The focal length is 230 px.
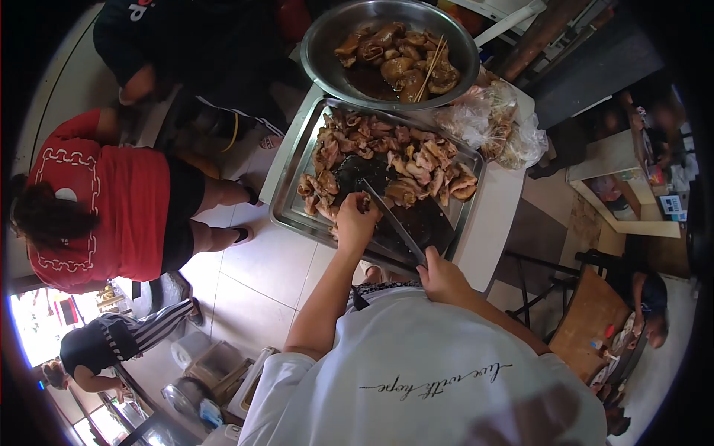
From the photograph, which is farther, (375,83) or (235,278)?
(235,278)

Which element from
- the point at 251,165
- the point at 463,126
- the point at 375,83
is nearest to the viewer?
the point at 463,126

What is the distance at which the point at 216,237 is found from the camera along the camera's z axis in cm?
93.9

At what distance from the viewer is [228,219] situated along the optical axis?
1332 mm

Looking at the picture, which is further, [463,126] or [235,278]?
[235,278]

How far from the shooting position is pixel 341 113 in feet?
1.55

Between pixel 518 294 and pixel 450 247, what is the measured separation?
1.17 m

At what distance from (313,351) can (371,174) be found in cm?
37.0

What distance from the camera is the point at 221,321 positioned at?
1374 mm

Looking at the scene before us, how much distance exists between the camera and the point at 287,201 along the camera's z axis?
20.15 inches

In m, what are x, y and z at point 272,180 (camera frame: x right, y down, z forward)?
(-0.200, -0.123, 0.509)

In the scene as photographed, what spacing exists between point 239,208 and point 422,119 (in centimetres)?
125.4

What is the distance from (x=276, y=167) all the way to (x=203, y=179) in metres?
0.42

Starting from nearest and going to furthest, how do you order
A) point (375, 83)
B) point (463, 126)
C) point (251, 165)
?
point (463, 126) → point (375, 83) → point (251, 165)

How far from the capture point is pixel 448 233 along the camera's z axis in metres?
0.48

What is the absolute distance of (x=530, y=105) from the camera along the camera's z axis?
0.45m

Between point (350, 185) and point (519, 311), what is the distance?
1414mm

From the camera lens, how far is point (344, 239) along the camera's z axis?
0.40 metres

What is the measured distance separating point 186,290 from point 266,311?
2.512ft

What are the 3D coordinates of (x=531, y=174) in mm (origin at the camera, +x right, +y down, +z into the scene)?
(1146, -380, 1131)

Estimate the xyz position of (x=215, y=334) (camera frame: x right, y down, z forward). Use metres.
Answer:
(-1.102, 0.795, 1.396)

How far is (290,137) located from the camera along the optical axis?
19.91 inches
